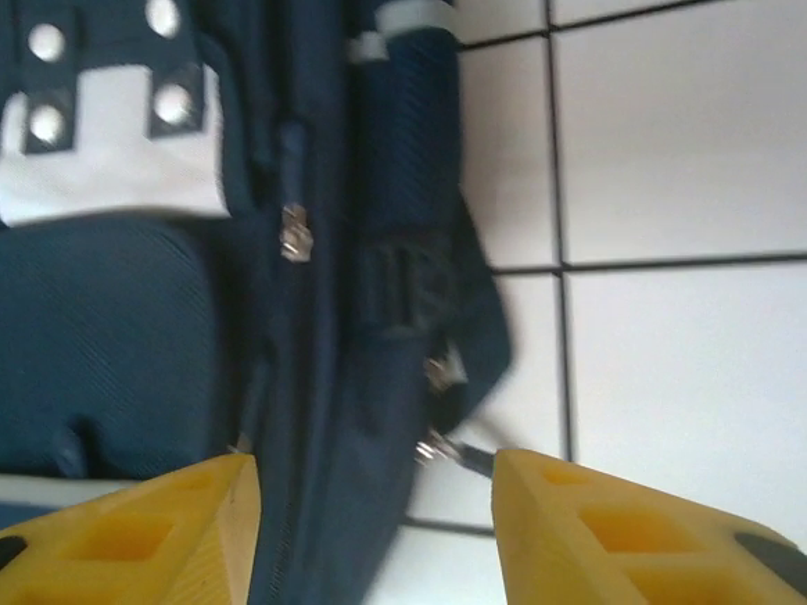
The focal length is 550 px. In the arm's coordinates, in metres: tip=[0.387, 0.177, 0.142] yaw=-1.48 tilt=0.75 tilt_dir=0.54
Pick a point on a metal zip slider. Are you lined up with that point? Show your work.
Metal zip slider: pixel (297, 240)
Spot straight below the gripper: (502, 427)
Gap right in the image ≈ -0.054 m
Gap up in the image ≈ 0.065 m
Image right, in the arm's axes = (cos(yaw), sin(yaw)) = (cos(-1.48), sin(-1.48)) = (0.091, -0.996)
Image up, in the arm's axes = (-sin(yaw), cos(yaw)) = (0.996, 0.091)
Move = gap right * image right + gap up * image up = -0.054 * (0.091, -0.996) + 0.065 * (0.996, 0.091) = (0.060, 0.060) m
Target = tip + move = (0.387, 0.177) + (0.060, 0.060) = (0.447, 0.237) m
Distance to move = sqrt(0.060^2 + 0.060^2) = 0.085 m
Lined up (within 0.02 m)? 0.085 >= 0.02, so no
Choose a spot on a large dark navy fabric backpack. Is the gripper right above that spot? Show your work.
Large dark navy fabric backpack: pixel (198, 240)
Spot straight below the gripper: (502, 427)
Gap right in the image ≈ -0.090 m
Gap up in the image ≈ 0.068 m
Image right, in the arm's axes = (cos(yaw), sin(yaw)) = (cos(-1.48), sin(-1.48)) = (0.091, -0.996)
Image up, in the arm's axes = (-sin(yaw), cos(yaw)) = (0.996, 0.091)
Move = gap right * image right + gap up * image up = -0.090 * (0.091, -0.996) + 0.068 * (0.996, 0.091) = (0.060, 0.096) m
Target = tip + move = (0.387, 0.177) + (0.060, 0.096) = (0.447, 0.273) m
Distance to move = sqrt(0.060^2 + 0.096^2) = 0.113 m
Lined up (within 0.02 m)? 0.113 >= 0.02, so no
